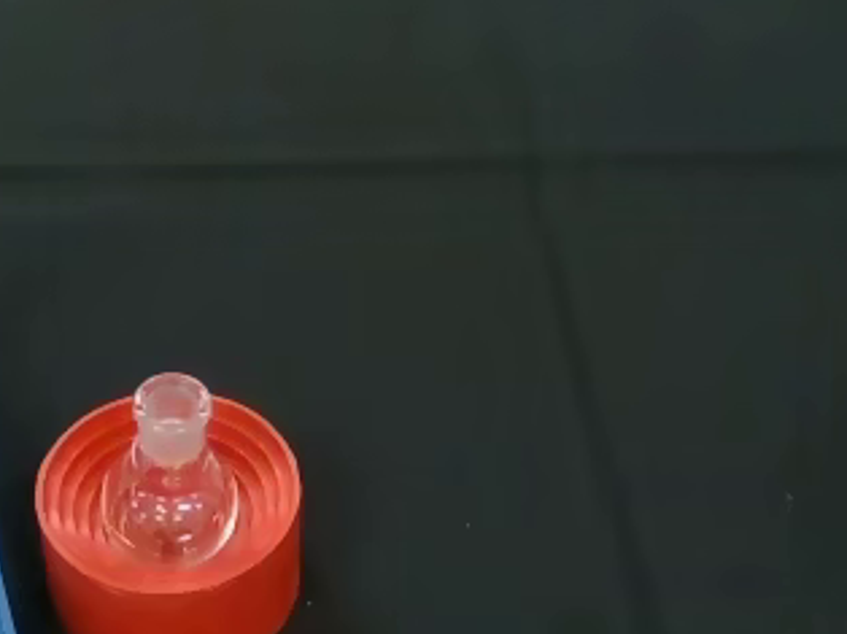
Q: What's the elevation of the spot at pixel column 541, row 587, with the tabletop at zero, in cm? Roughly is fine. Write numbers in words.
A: Zero centimetres.
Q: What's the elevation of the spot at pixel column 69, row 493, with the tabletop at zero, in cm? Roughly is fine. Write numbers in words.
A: Four centimetres.
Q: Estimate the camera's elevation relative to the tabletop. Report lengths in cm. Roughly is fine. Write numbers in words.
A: Fifty centimetres.
